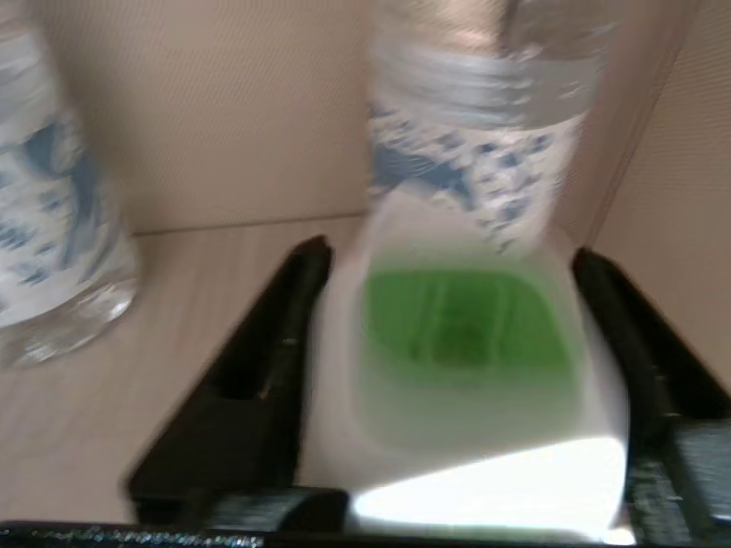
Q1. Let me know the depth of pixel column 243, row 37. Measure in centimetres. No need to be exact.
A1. 16 cm

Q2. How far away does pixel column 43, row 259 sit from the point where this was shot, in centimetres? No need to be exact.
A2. 15 cm

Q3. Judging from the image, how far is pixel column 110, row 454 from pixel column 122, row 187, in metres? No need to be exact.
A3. 0.10 m

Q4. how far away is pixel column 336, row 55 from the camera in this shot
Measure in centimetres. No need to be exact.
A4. 17 cm

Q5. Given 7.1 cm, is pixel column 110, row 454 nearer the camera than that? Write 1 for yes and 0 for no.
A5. 0

